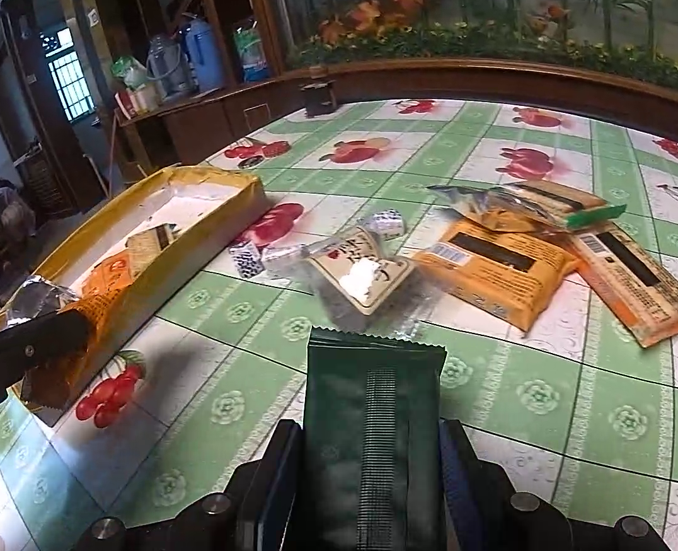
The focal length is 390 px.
The actual distance between pixel (336, 479) and the orange packet located at (67, 362) is close to 14.5 cm.
The actual distance between the tray located at (206, 236) and pixel (205, 427) is close to 17.5 cm.
The actual distance between the tablecloth located at (641, 419) and the dark green packet located at (367, 457) is close to 14.9 cm.
The actual distance between pixel (256, 98) and pixel (296, 495) is close to 160.6 cm.
The actual distance between pixel (200, 451) and pixel (329, 18) is close to 150.9 cm.
The camera is separated from the dark green packet located at (367, 457) by 10.6 cm.
Of the two, the tray located at (206, 236) and the tablecloth located at (641, 419), the farther is the tray.
